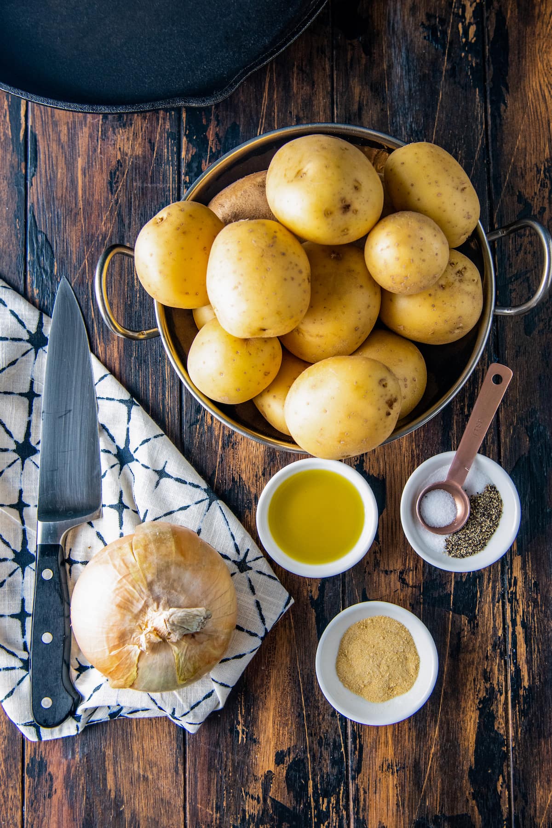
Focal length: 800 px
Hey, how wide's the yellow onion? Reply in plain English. The yellow onion has a width of 98 mm.
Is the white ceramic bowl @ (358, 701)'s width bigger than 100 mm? no
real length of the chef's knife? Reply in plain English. At full length, the chef's knife measures close to 291 mm.
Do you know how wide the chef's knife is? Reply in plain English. The physical width of the chef's knife comes out to 39 mm.
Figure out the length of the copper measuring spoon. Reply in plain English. The true length of the copper measuring spoon, not its pixel size, is 116 mm.
